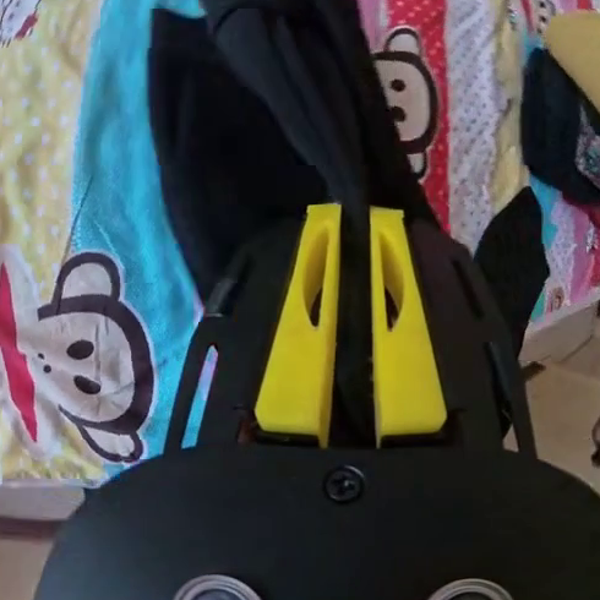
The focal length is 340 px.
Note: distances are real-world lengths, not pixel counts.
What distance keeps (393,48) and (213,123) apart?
26.6 cm

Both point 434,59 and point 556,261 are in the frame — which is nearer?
point 434,59

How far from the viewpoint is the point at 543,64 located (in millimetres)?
422

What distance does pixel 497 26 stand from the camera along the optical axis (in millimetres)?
389

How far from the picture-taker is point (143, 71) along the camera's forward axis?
260 millimetres

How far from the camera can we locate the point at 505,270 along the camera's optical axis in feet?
1.55

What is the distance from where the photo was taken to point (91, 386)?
1.067ft

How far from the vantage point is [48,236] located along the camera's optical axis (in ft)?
0.91

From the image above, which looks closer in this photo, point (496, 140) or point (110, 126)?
point (110, 126)

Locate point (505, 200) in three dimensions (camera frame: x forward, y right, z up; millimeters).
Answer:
(472, 326, 149)

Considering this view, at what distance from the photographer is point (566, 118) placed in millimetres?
413

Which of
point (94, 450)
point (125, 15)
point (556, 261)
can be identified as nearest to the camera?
point (125, 15)

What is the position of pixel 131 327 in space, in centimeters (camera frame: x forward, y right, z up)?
(32.9, -16.5, -3.3)

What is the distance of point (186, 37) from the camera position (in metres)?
0.26

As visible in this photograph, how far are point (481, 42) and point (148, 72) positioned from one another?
1.607ft

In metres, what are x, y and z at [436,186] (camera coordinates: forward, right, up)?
(0.422, 0.182, 0.148)

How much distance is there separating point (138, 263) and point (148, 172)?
0.09m

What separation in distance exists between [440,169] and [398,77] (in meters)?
0.14

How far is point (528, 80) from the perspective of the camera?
438 millimetres

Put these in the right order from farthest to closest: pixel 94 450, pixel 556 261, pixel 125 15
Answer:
pixel 556 261 → pixel 94 450 → pixel 125 15

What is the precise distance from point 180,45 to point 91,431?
394 millimetres

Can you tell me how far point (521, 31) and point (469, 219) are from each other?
0.40m

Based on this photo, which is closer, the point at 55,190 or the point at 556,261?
the point at 55,190
